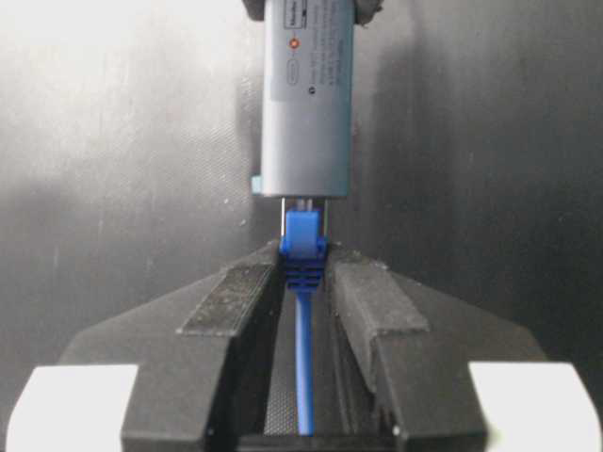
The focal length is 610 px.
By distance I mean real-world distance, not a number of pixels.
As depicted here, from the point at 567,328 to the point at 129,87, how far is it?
18.2cm

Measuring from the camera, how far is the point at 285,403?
20.7 centimetres

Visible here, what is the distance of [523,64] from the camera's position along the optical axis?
228 mm

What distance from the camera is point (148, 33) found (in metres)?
0.24

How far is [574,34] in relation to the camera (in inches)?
9.01

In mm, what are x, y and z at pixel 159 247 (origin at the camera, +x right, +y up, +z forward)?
(-50, -5, 222)

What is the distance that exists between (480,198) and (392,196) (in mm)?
31

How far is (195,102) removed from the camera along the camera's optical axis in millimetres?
233

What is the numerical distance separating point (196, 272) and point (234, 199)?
0.03 meters

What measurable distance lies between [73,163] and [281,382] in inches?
4.45

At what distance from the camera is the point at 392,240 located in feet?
0.71

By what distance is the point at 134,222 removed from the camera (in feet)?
0.74

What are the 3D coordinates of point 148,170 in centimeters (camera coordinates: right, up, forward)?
(-5.6, 2.4, 22.8)

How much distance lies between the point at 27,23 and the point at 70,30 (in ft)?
0.06

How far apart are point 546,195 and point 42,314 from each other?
0.608 feet

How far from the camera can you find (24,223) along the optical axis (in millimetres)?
228

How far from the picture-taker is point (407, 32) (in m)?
0.23

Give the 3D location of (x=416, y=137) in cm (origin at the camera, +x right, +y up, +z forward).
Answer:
(4.4, 3.6, 22.5)
